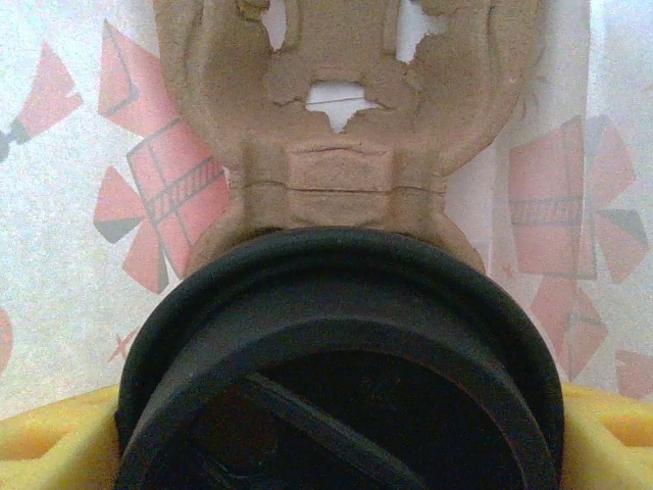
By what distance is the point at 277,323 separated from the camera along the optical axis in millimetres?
58

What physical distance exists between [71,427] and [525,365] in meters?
0.08

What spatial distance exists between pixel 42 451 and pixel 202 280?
37 mm

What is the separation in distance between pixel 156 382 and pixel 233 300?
2.3 cm

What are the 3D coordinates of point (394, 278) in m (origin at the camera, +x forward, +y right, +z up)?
(0.069, 0.011, -0.006)

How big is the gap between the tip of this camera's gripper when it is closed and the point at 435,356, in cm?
4.4

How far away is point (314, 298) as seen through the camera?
61 mm

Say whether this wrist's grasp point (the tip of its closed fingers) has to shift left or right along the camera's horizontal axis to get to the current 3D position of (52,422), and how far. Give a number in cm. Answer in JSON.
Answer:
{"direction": "left", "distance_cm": 4.7}

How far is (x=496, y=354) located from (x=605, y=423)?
0.065ft

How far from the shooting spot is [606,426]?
0.218ft

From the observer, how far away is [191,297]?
0.07m

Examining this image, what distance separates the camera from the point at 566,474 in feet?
0.19

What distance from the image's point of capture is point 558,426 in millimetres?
68

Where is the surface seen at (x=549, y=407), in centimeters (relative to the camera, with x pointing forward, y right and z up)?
(7.0, 3.9, -2.9)

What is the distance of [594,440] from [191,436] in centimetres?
6.7

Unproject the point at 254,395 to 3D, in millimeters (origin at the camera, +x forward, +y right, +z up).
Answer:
(63, -12, -24)

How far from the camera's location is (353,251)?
0.223ft

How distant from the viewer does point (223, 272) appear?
0.221ft

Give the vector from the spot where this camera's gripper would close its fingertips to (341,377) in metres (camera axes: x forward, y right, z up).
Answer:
(-0.026, 0.001, 0.013)

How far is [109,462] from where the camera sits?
5.8 cm

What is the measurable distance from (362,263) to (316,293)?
0.036ft
